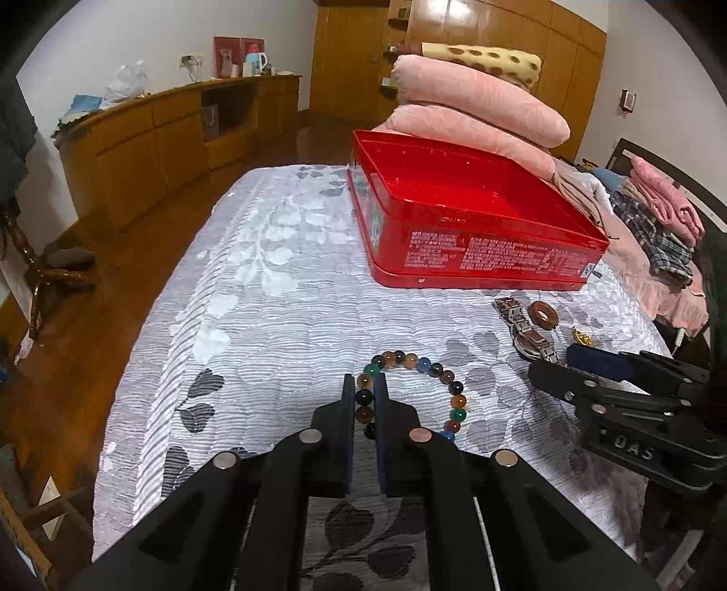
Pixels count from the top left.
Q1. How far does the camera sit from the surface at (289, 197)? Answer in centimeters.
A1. 28.4 cm

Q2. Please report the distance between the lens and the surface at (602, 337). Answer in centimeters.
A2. 19.8 cm

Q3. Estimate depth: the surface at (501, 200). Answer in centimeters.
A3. 37.6 cm

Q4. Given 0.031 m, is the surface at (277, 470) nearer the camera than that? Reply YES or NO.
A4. NO

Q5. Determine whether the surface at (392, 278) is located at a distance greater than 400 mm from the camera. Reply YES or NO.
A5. NO

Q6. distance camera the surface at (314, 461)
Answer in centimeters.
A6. 7.2 cm

